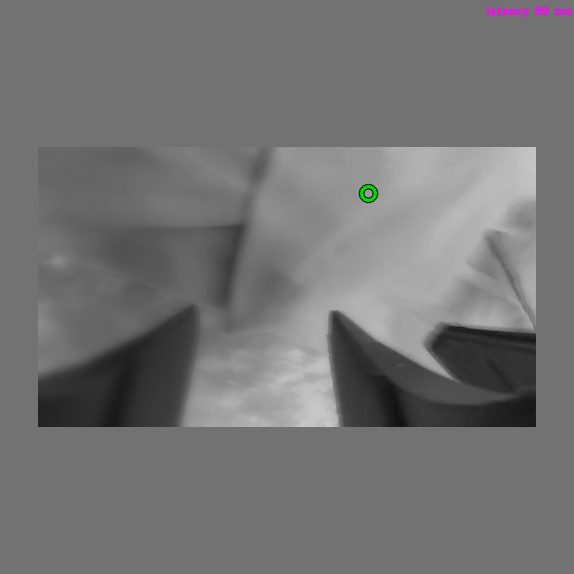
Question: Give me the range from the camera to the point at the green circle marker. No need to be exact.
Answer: about 188 millimeters

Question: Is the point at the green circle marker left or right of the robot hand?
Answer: right

